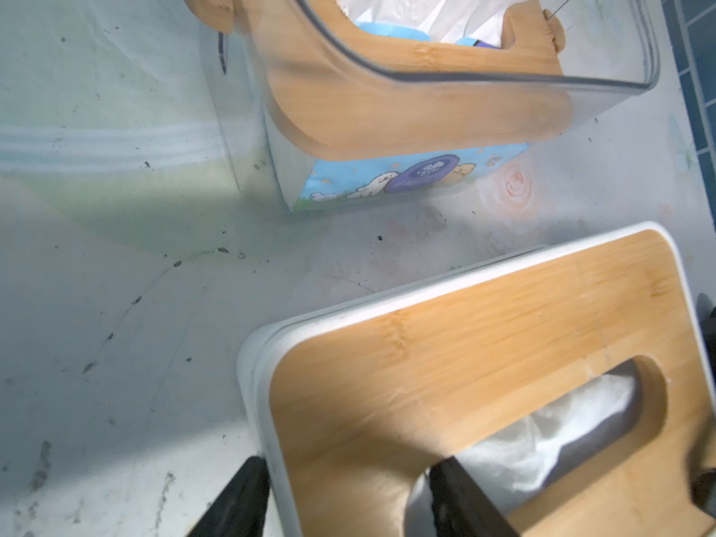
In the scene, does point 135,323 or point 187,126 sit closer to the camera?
point 135,323

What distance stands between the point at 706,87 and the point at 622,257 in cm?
63.7

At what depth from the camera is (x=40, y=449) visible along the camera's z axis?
0.358 feet

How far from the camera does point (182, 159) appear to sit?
5.93 inches

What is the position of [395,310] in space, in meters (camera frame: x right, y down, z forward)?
(0.011, 0.012, 0.091)

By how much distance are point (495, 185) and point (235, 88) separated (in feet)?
0.657

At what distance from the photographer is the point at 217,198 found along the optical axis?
155mm

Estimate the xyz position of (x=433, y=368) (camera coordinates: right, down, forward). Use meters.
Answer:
(0.023, 0.029, 0.093)

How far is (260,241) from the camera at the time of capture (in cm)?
16.0

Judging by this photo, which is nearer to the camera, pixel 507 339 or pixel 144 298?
pixel 507 339

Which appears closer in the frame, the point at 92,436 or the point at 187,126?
the point at 92,436

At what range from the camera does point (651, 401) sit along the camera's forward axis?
137mm

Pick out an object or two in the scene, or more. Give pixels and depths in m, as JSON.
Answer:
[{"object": "tissue box", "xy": [488, 326], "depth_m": 0.104}]

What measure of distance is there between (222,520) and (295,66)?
118 millimetres

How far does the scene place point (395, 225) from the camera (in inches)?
7.92

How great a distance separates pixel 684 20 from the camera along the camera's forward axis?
53.2 cm

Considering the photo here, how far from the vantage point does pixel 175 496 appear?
0.407 feet

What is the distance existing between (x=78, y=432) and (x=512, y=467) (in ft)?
0.562
